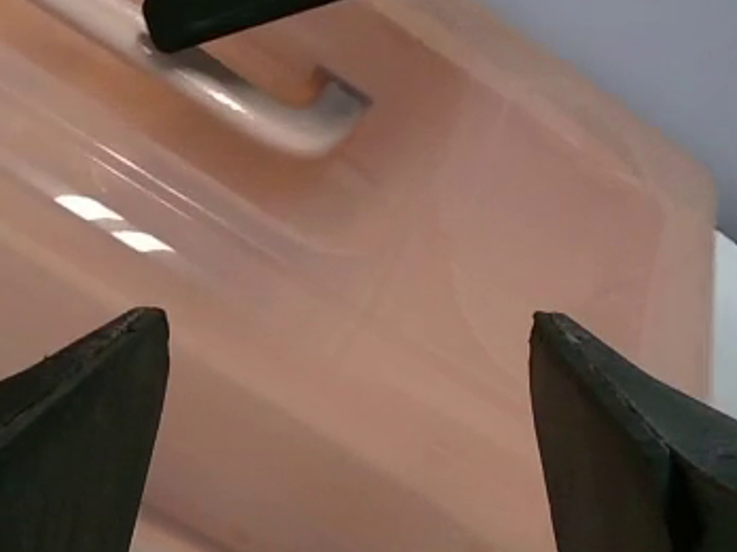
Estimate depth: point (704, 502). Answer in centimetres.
7.1 centimetres
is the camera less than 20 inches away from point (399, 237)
yes
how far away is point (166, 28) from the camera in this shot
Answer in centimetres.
19.0 centimetres
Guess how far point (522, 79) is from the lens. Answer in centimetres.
29.4 centimetres
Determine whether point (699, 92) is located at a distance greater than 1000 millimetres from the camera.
no
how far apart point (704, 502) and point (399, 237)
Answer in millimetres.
162 millimetres
